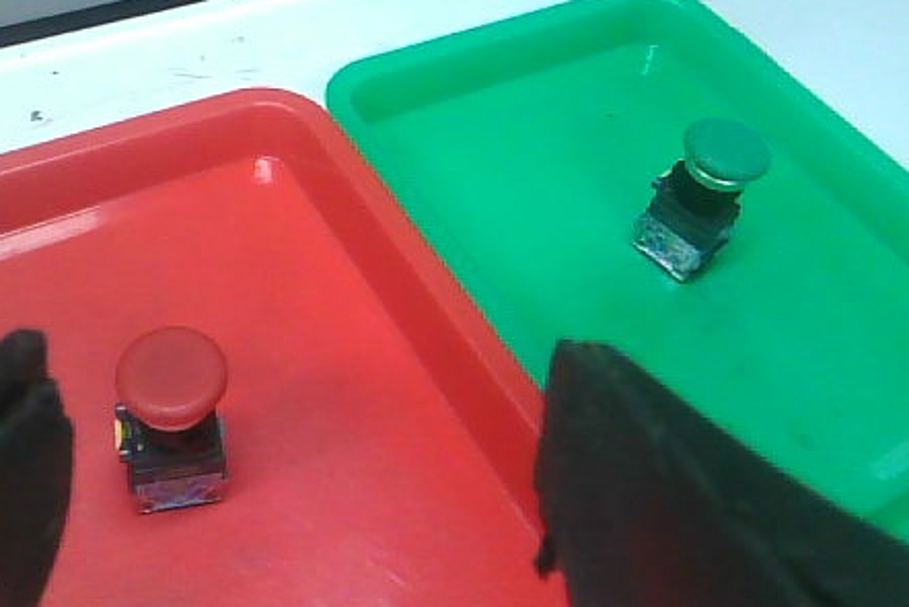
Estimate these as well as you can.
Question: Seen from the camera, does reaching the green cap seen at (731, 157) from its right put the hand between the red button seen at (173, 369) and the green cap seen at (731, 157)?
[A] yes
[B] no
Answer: B

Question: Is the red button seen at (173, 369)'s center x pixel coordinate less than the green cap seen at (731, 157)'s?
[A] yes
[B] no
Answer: A

